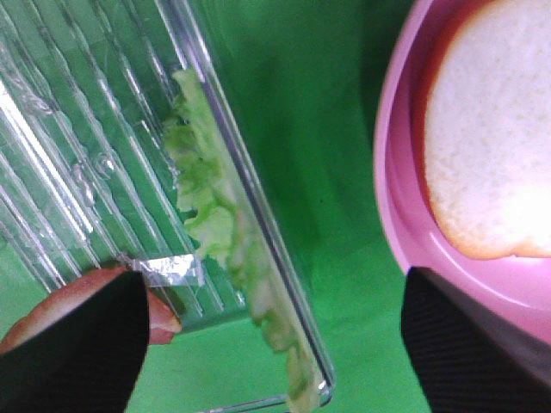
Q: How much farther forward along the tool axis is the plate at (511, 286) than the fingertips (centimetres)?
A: Close to 5.3 cm.
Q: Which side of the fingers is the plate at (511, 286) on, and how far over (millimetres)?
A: About 102 mm right, I think.
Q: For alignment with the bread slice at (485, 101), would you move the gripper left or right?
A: right
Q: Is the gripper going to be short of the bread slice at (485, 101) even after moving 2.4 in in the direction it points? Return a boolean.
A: false
